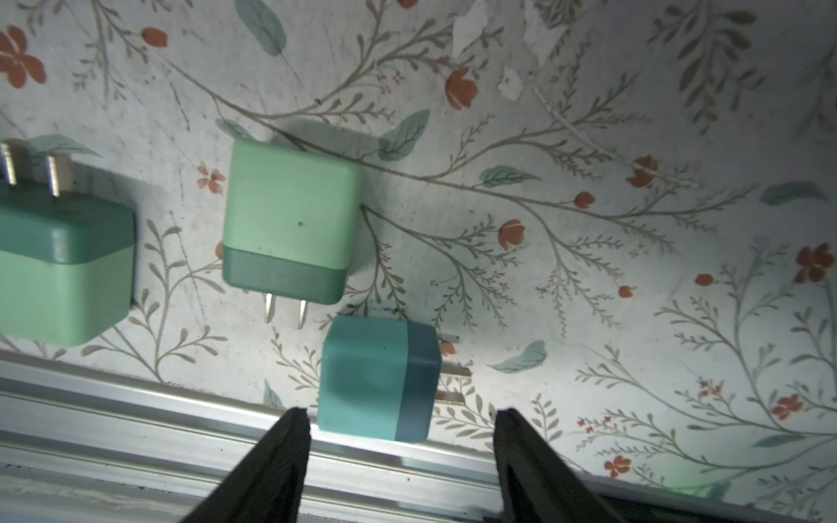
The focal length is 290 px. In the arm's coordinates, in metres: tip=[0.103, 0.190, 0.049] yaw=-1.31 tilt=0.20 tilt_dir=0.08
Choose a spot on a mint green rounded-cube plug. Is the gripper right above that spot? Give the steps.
Mint green rounded-cube plug: at (292, 191)
Where the gripper would land: (409, 387)
Offset right in the image ~ -0.037 m
Offset up in the image ~ 0.069 m
Image right, in the arm's axes = (cos(yaw), sin(yaw)) = (cos(-1.31), sin(-1.31)) = (0.258, -0.966)
Image up, in the arm's axes = (-sin(yaw), cos(yaw)) = (0.966, 0.258)
Move = offset right * image right + offset up * image up = -0.037 * (0.258, -0.966) + 0.069 * (0.966, 0.258) = (0.057, 0.054) m
Goal = tip + move = (0.103, 0.190) + (0.057, 0.054) = (0.160, 0.244) m
Length of the move = sqrt(0.057**2 + 0.054**2) = 0.079 m
Lined up (within 0.02 m)? 0.079 >= 0.02, so no
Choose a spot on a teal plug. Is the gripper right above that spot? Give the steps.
Teal plug: at (382, 356)
Where the gripper would land: (409, 387)
Offset right in the image ~ -0.010 m
Offset up in the image ~ 0.012 m
Image right, in the arm's axes = (cos(yaw), sin(yaw)) = (cos(-1.31), sin(-1.31)) = (0.258, -0.966)
Image up, in the arm's axes = (-sin(yaw), cos(yaw)) = (0.966, 0.258)
Move = offset right * image right + offset up * image up = -0.010 * (0.258, -0.966) + 0.012 * (0.966, 0.258) = (0.009, 0.013) m
Goal = tip + move = (0.103, 0.190) + (0.009, 0.013) = (0.112, 0.203) m
Length of the move = sqrt(0.009**2 + 0.013**2) = 0.016 m
Lined up (within 0.02 m)? 0.016 < 0.02, so yes
